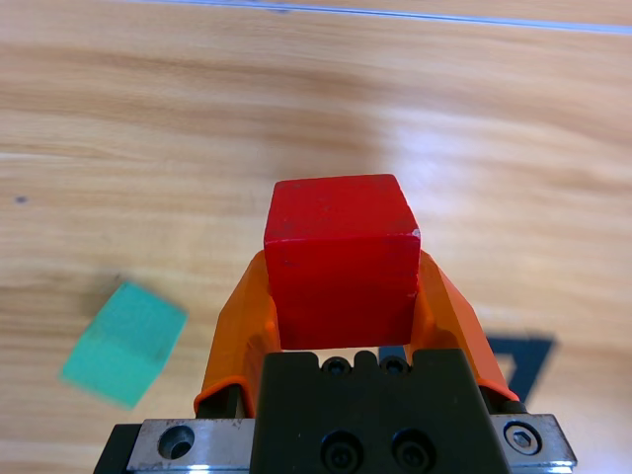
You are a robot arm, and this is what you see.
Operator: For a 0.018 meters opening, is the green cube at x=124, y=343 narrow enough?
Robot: no
